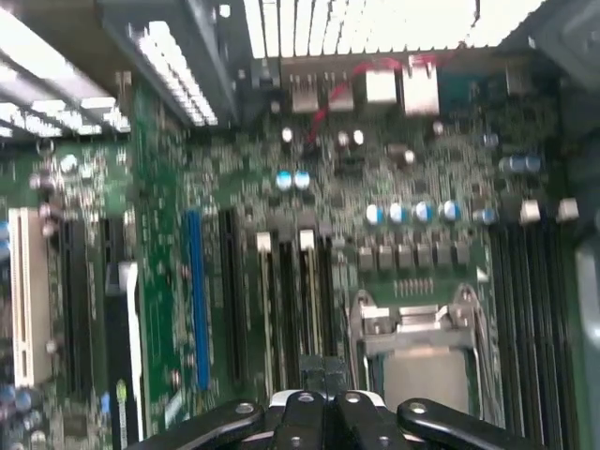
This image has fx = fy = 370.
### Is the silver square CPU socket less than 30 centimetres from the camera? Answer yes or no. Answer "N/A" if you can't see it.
Yes

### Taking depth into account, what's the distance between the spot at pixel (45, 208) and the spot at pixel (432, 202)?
Somewhere around 20.1 centimetres.

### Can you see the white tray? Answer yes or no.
No

